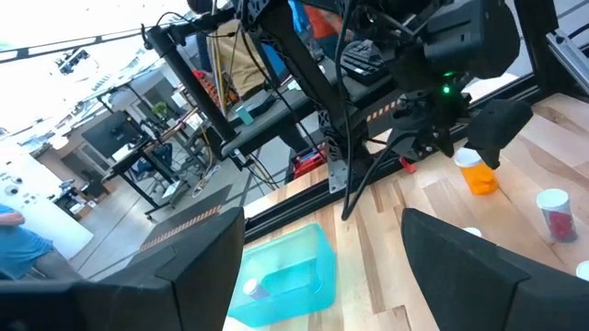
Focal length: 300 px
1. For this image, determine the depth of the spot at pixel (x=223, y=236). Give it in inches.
3.2 in, roughly.
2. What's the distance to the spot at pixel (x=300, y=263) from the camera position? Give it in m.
0.551 m, roughly.
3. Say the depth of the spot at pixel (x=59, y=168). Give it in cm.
That's 473.8 cm.
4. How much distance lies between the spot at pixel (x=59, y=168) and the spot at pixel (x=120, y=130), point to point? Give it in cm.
Best guess: 176.7 cm.
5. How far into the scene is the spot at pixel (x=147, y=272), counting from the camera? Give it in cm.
Depth: 6.1 cm.
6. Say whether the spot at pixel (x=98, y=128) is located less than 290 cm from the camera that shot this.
no
